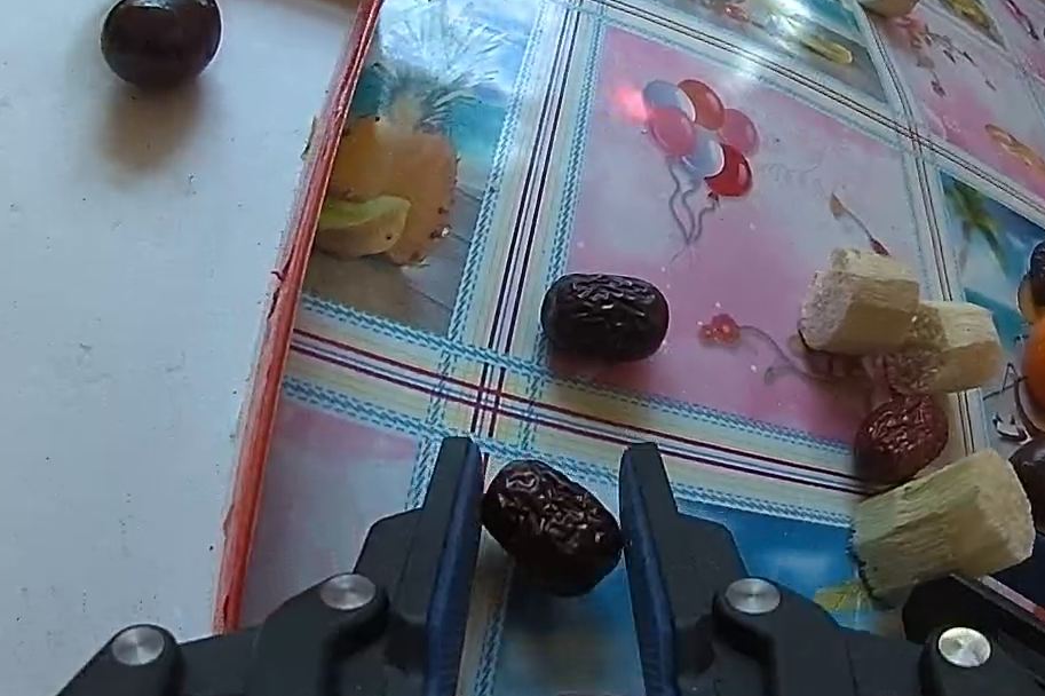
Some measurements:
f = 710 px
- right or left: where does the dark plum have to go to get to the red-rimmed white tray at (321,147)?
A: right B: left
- A
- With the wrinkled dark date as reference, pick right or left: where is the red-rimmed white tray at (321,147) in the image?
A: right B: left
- B
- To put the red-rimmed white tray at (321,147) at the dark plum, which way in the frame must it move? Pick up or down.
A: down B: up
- B
